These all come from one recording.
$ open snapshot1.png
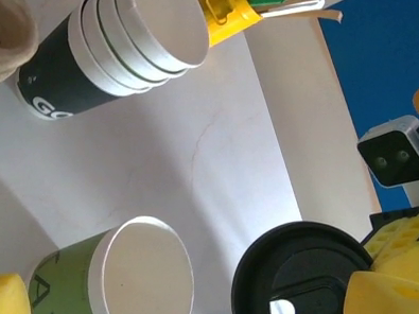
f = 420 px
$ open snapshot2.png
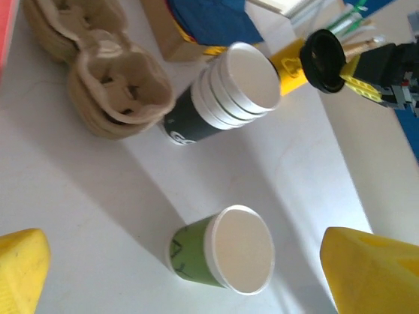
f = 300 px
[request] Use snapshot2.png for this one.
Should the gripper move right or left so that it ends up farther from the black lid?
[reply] left
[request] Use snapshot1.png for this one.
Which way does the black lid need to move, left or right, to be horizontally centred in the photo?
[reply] left
